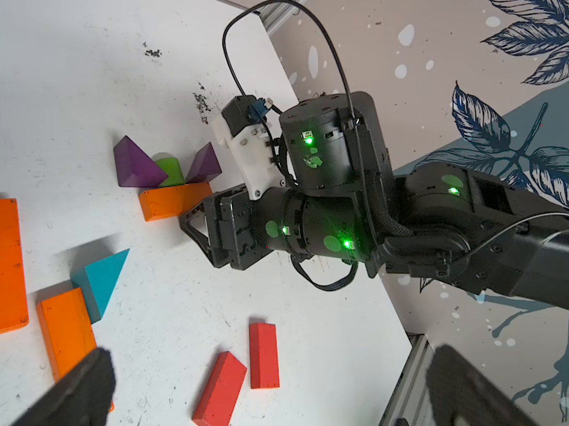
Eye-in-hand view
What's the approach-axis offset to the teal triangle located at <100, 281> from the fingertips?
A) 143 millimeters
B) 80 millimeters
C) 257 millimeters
A

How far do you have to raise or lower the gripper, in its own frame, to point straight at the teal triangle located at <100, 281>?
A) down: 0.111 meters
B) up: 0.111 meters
A

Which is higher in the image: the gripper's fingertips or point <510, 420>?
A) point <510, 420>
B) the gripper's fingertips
B

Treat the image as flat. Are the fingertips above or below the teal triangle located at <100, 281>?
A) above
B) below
B

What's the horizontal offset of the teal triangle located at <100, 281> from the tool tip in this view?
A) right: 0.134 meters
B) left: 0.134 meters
B

